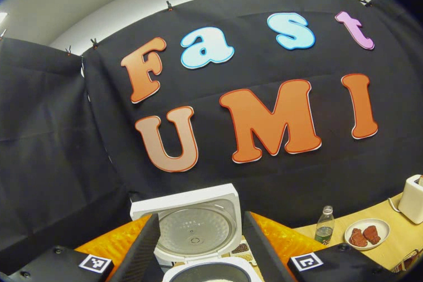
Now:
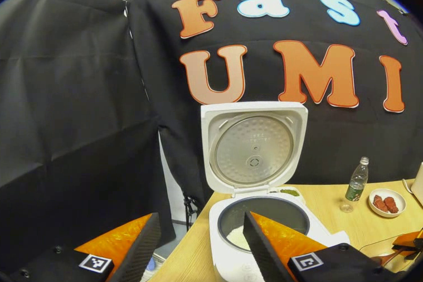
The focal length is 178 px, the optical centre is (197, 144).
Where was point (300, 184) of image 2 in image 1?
hidden
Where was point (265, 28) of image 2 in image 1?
[209, 80]
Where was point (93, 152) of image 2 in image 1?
[68, 225]
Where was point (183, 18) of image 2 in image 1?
[131, 79]
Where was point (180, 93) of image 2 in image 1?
[143, 158]
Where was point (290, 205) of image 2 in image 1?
[236, 268]
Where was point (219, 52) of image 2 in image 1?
[168, 116]
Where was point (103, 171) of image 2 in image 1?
[80, 240]
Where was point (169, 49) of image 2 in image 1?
[125, 113]
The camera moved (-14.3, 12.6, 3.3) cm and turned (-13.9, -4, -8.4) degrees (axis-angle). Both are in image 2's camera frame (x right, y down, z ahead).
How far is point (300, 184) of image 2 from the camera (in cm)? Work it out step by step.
Same point in image 1: hidden, so can't triangulate
Depth by eye ≈ 72.2 cm
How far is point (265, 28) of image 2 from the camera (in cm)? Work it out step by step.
Same point in image 1: (209, 80)
Lens distortion: too large to triangulate
Depth by eye ≈ 57.3 cm
